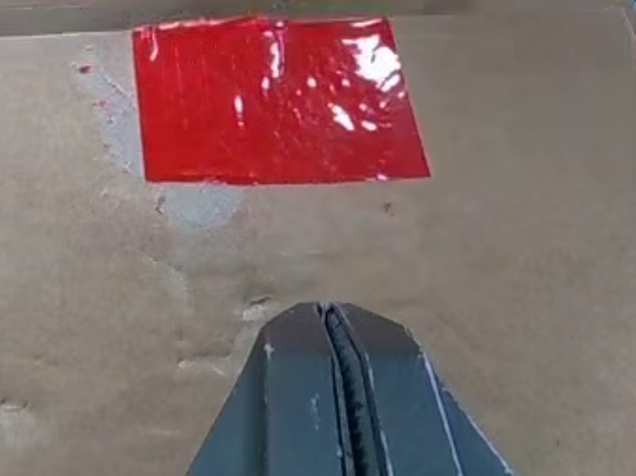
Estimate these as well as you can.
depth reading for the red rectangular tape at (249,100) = 111 mm
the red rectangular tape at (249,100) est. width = 41 mm
